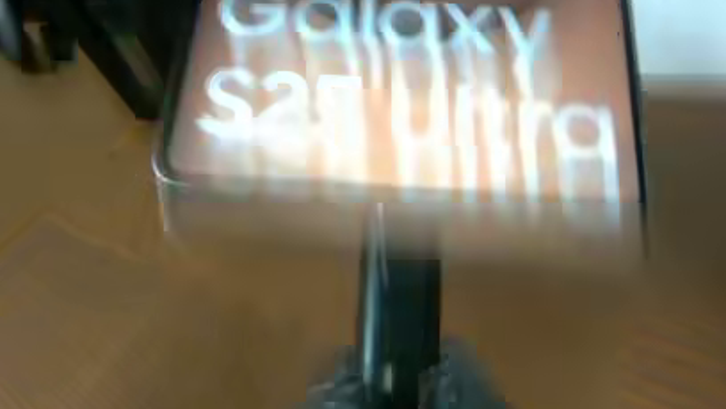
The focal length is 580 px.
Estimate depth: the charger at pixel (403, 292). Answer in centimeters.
8.9 cm
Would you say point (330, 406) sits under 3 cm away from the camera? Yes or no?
no
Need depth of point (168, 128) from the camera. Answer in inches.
3.7 in
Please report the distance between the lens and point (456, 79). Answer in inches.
3.7 in
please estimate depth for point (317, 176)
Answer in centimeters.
9.2 cm
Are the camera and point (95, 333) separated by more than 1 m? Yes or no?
no
